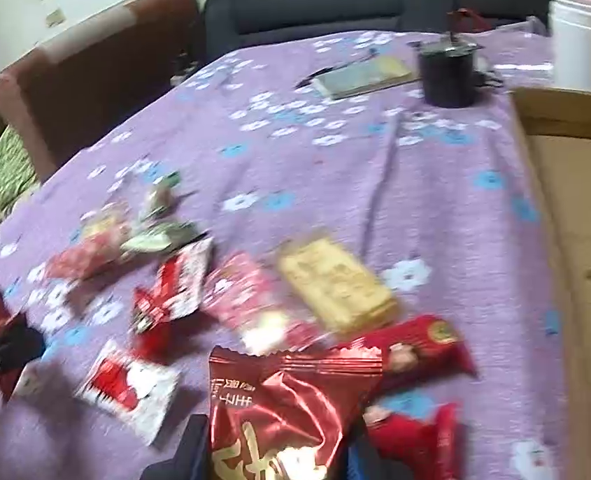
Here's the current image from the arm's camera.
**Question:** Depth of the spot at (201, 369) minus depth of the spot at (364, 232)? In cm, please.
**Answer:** -5.2 centimeters, approximately.

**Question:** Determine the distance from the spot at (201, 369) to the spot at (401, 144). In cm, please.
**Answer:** Around 22.8 centimeters.

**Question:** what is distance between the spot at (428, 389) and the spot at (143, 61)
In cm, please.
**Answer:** Best guess: 167.9 centimeters.

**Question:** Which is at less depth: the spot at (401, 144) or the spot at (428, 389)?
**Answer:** Should be the spot at (428, 389).

